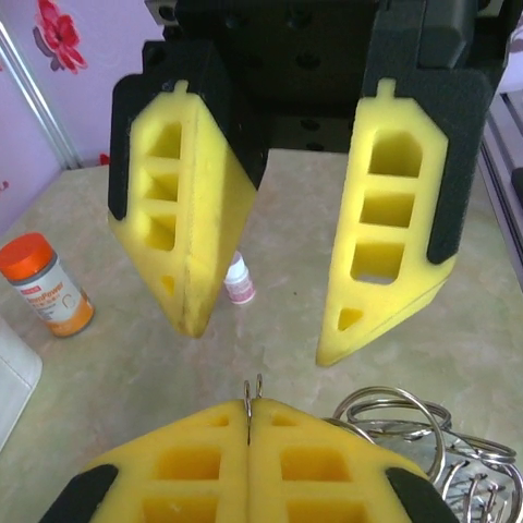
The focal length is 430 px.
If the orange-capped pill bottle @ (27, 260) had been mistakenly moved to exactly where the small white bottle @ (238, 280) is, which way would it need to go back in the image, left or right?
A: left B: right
A
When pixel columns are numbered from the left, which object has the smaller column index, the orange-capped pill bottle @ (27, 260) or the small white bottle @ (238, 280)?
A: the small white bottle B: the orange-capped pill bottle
B
